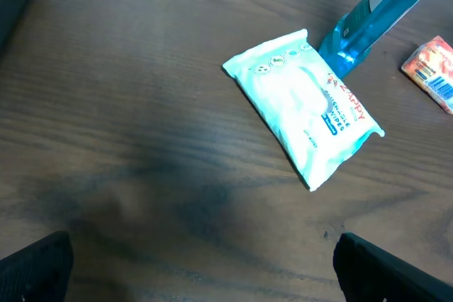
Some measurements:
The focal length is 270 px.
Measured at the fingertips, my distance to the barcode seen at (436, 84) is 325 mm.
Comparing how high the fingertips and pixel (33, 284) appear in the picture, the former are higher.
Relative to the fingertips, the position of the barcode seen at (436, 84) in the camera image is higher.
